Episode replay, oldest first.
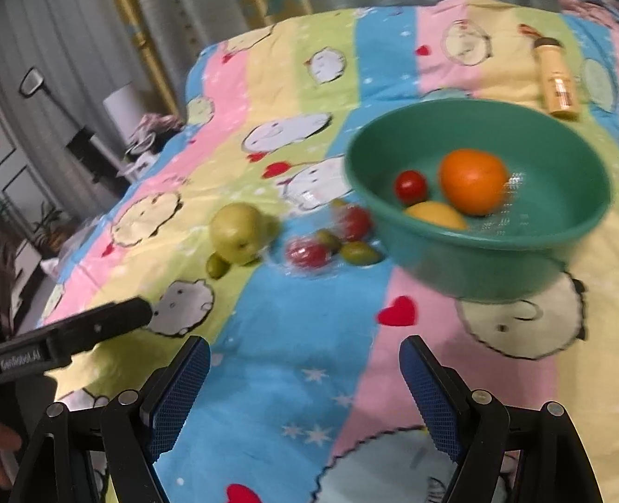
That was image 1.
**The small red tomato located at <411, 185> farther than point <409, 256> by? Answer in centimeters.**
~7.8 cm.

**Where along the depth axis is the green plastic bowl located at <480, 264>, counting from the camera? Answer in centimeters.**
~12.6 cm.

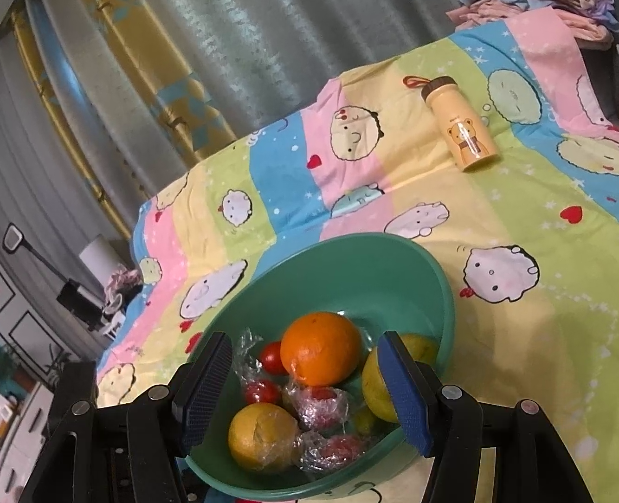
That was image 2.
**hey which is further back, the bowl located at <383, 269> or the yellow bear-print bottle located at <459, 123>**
The yellow bear-print bottle.

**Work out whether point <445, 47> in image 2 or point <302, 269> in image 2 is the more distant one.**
Point <445, 47> in image 2.

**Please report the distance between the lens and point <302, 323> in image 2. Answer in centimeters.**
~21.9 cm.

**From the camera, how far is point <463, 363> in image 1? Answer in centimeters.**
~14.2 cm.

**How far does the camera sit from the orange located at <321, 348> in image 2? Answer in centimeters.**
~19.2 cm.

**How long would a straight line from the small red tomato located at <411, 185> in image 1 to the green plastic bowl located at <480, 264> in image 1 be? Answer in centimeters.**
~13.2 cm.

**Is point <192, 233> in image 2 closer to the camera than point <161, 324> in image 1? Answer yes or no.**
No.

